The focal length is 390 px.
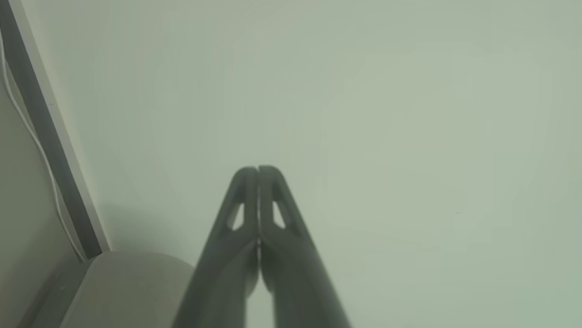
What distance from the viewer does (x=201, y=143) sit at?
80.8 centimetres

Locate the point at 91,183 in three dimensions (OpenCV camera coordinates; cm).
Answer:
(-45.7, 4.4, 86.5)

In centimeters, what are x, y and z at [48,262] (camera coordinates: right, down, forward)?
(-52.7, 21.6, 81.4)

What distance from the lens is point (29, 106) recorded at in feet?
2.44

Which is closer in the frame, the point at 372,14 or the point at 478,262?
the point at 372,14

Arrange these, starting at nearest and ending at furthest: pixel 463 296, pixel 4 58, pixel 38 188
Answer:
pixel 4 58, pixel 38 188, pixel 463 296

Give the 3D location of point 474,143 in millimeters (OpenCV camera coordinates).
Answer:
(374, -43, 807)

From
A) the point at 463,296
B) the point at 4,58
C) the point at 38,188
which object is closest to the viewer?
the point at 4,58

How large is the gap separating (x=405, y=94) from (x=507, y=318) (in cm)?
73.2

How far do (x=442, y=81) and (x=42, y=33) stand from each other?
2.475ft

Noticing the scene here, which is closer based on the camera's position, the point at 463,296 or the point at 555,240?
the point at 555,240

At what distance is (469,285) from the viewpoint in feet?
3.33

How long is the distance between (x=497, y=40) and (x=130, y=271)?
0.82 metres

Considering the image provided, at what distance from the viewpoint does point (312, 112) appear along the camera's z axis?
0.77 m

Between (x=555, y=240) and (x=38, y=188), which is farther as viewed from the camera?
(x=555, y=240)

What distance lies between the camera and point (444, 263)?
0.97 metres

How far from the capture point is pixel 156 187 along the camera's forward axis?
0.87m

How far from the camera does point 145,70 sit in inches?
28.36

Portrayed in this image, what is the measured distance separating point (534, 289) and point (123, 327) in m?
0.97

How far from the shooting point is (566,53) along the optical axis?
707mm

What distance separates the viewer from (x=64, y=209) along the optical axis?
877 mm

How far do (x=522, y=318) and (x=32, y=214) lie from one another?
4.031 ft

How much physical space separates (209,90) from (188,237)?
15.73 inches
